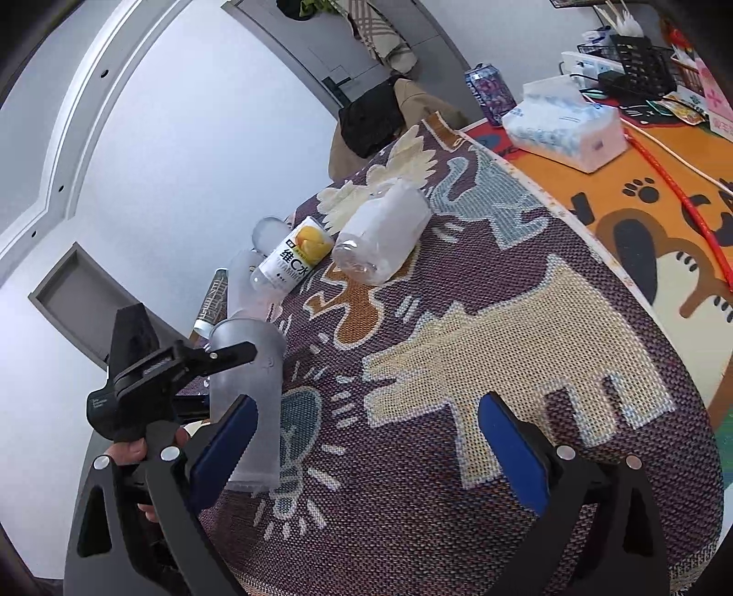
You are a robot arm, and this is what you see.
- less depth (the patterned cloth at pixel <527, 330> vs the spot at <447, 162>): the patterned cloth at pixel <527, 330>
- depth at the spot at <381, 213>: 248 millimetres
- depth reading for the tissue box at pixel <564, 124>: 177 millimetres
- spatial distance the patterned cloth at pixel <527, 330> to the tissue box at pixel <564, 124>: 221 millimetres
- nearer of the spot at <174, 179> and the purple can at pixel <490, 92>: the purple can at pixel <490, 92>
- lens-to-spot at <274, 389> distance: 231 millimetres
- lens-to-spot at <330, 379> distance: 242 millimetres
